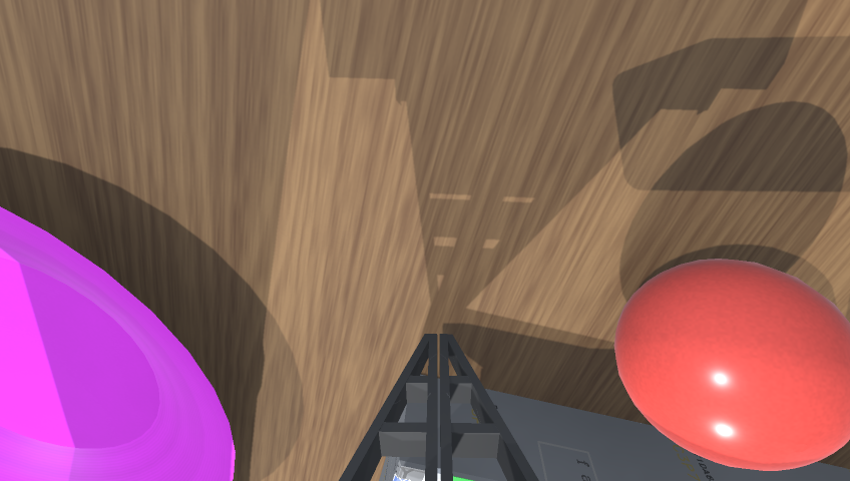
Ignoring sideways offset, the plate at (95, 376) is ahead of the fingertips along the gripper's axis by 0.7 centimeters.
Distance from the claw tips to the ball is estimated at 6.5 centimeters.
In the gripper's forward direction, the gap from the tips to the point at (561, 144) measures 0.7 centimeters.
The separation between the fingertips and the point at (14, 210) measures 12.0 centimeters.
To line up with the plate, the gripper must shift left.
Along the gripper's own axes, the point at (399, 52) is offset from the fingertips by 0.9 centimeters to the left, 7.1 centimeters up and 0.9 centimeters forward.
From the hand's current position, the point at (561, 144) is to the right.
